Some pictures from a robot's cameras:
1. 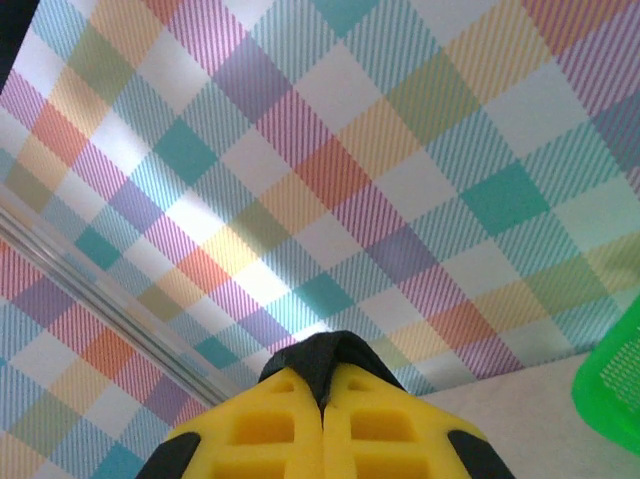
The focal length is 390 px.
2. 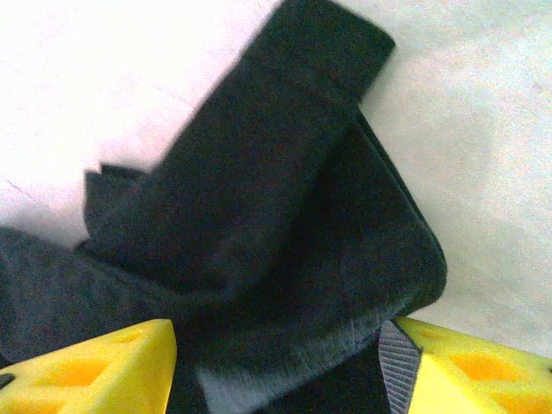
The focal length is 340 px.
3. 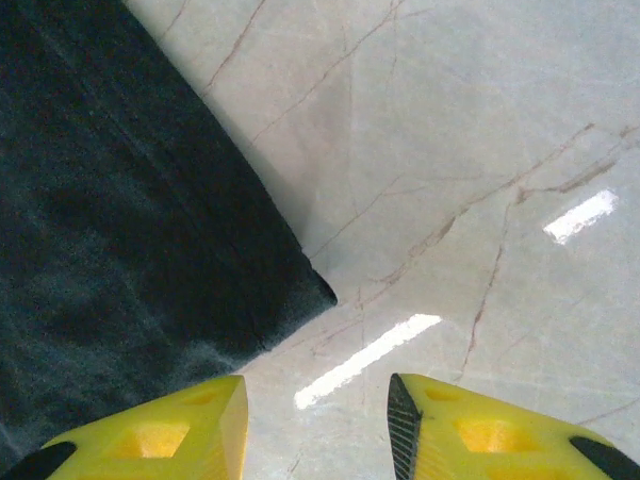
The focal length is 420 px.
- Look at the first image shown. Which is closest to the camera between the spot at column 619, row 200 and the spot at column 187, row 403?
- the spot at column 619, row 200
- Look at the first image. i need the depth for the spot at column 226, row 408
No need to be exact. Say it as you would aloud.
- seventy millimetres
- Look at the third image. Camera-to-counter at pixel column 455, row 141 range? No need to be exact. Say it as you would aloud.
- ninety-four millimetres
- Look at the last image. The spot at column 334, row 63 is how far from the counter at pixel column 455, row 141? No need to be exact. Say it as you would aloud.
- thirty-two millimetres
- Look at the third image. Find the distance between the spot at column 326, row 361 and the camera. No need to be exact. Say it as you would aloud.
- one hundred twenty-two millimetres
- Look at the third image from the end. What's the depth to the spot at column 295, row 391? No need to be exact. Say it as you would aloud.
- seventy-seven millimetres
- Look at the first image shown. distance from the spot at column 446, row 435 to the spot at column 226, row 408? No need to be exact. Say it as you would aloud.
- thirty-eight millimetres
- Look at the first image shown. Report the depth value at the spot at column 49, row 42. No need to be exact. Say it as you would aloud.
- five hundred ninety-five millimetres
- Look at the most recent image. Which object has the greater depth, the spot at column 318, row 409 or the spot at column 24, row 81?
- the spot at column 318, row 409
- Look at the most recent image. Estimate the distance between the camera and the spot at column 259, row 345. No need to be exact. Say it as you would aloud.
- one hundred sixteen millimetres
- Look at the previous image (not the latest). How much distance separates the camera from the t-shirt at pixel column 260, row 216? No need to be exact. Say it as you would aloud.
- one hundred six millimetres
